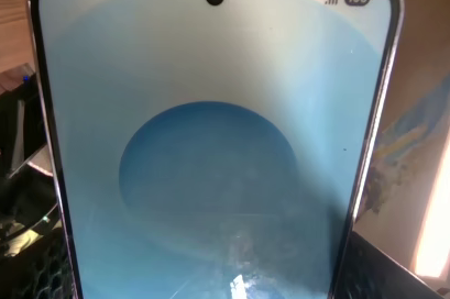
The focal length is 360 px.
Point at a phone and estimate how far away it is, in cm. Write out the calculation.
Pixel: (213, 64)
Edge pixels: (50, 140), (372, 140)
Size in the image = 372 - 50 = 322 px
Real size: about 7.0 cm
Depth = focal length * real size / size in the image = 360 * 7.0 / 322 = 7.8 cm
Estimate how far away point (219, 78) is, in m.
0.07
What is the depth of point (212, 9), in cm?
6.9
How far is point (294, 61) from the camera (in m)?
0.07
